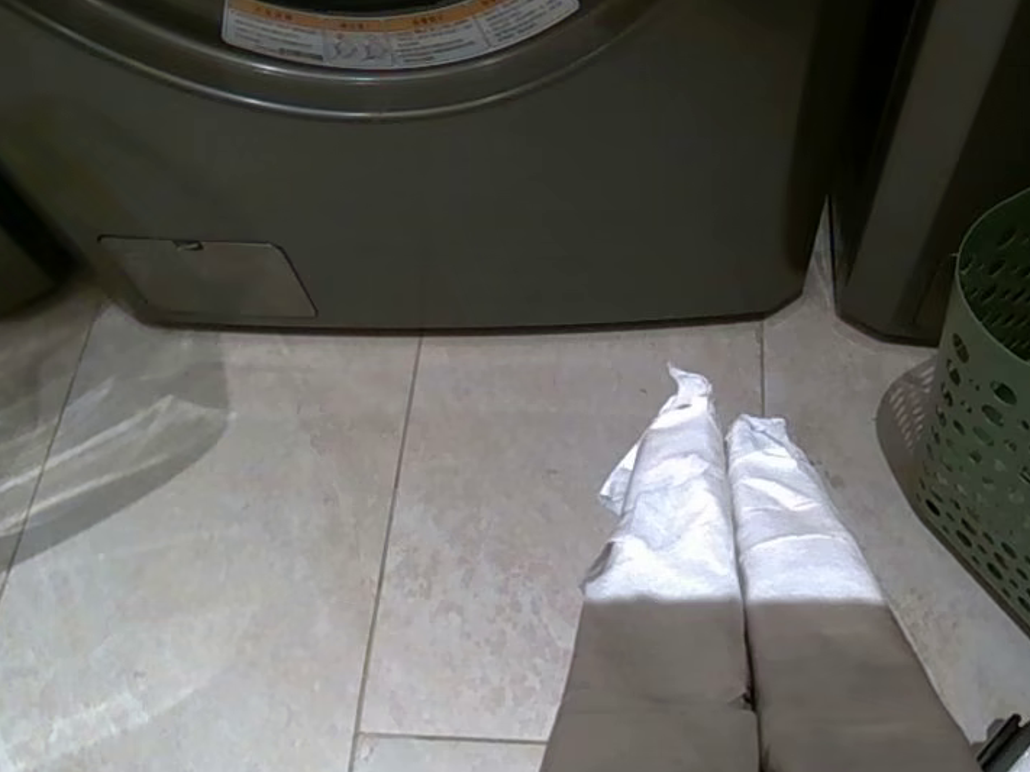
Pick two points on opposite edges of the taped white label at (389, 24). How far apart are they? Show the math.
True size ≈ 23.4 cm
Edge pixels: (225, 41), (578, 5)
Size in pixels = √((578 − 225)² + (41 − 5)²) = 355 px
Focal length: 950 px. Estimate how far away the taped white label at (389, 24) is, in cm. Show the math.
Distance from the camera = focal length × true size / size in pixels = 950 × 23.4 / 355 = 62.6 cm
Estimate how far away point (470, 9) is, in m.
0.597
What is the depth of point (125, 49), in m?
0.609
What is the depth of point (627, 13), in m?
0.592
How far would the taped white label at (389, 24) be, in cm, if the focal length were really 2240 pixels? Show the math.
Distance from the camera = focal length × true size / size in pixels = 2240 × 23.4 / 355 = 147.7 cm
